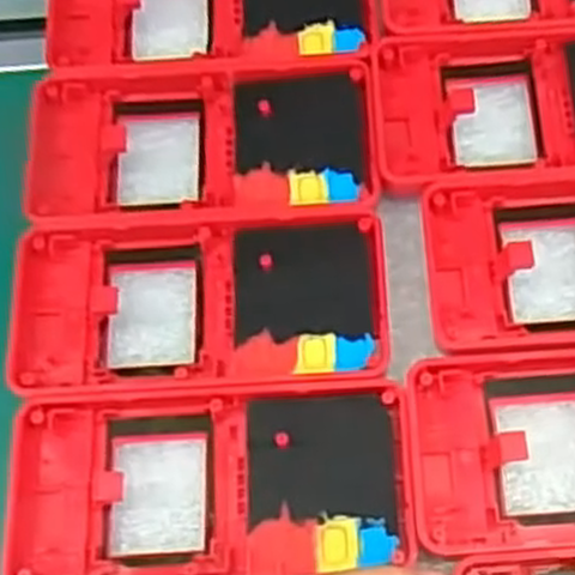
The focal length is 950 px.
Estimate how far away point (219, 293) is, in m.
0.310
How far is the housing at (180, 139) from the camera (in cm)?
33.8
